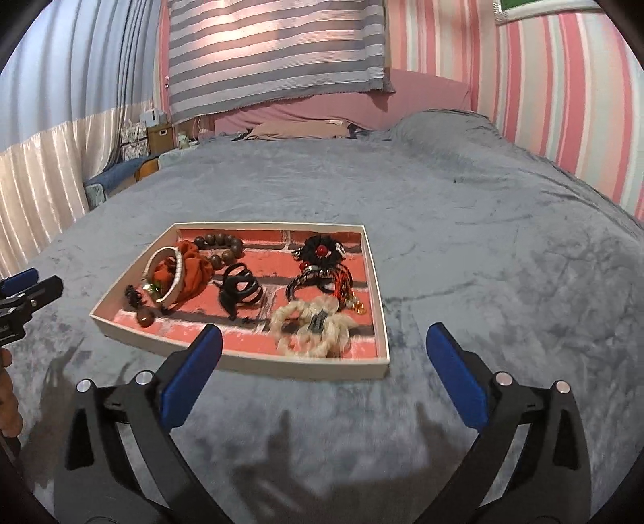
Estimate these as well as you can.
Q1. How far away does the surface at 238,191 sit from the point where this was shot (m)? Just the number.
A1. 0.610

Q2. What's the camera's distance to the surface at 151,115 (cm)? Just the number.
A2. 155.2

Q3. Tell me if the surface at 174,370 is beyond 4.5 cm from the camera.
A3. yes

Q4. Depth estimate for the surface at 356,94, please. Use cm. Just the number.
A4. 149.5

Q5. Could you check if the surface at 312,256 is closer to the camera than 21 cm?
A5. no

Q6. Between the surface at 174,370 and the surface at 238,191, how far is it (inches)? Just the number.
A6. 23.7

